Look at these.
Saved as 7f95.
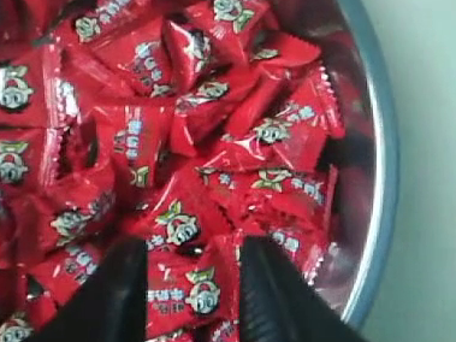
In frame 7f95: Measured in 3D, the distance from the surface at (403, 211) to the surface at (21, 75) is 16 centimetres.
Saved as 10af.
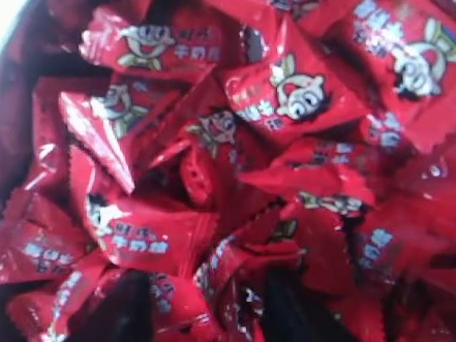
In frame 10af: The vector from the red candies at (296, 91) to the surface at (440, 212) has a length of 4 centimetres.
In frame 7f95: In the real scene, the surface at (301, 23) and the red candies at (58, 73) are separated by 9 centimetres, point to point.
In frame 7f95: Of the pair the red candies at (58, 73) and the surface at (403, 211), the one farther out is the surface at (403, 211).
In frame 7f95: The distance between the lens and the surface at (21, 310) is 20 centimetres.
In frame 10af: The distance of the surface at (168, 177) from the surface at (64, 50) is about 4 centimetres.
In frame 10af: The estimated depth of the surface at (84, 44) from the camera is 12 centimetres.
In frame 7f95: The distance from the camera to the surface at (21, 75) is 20 centimetres.
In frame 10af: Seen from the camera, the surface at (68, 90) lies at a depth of 13 centimetres.
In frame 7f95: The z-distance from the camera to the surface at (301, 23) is 22 centimetres.
